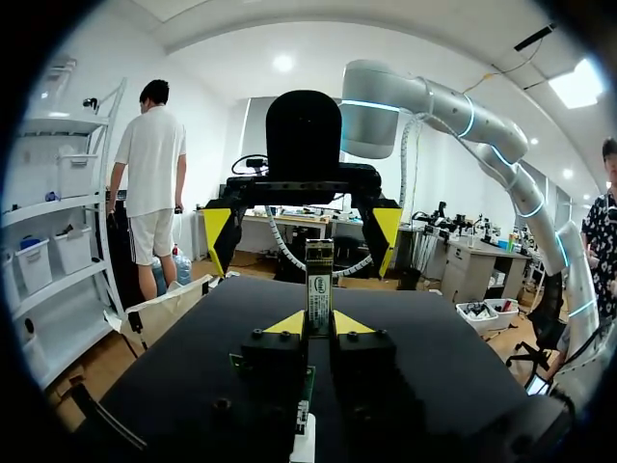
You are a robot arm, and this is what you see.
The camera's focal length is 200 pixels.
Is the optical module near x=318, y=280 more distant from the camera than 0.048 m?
yes

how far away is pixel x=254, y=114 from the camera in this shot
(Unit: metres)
2.748 m

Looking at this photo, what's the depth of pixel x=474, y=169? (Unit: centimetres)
242.0 cm

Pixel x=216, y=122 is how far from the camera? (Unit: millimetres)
2447 mm

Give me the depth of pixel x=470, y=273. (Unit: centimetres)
144.5 cm

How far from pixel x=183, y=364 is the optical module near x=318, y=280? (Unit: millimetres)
309 mm

